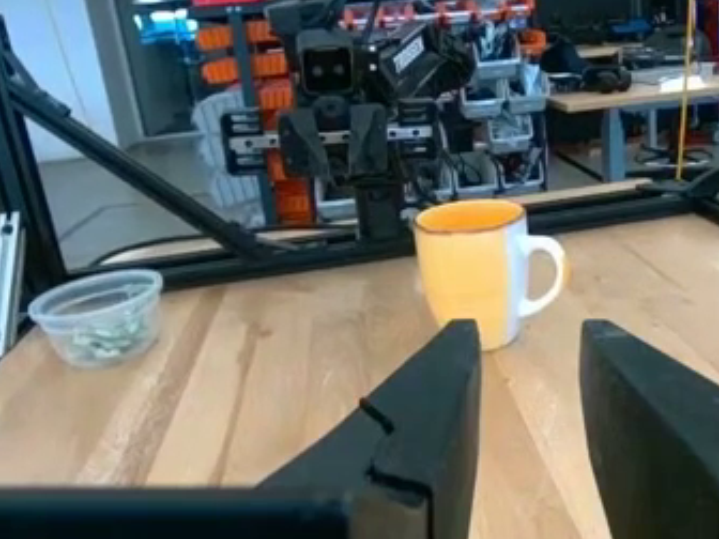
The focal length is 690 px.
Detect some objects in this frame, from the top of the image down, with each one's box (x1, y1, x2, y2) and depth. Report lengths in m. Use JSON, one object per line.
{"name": "yellow mug", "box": [415, 199, 567, 351], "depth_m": 0.499}
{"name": "clear plastic bowl", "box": [28, 270, 163, 368], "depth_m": 0.570}

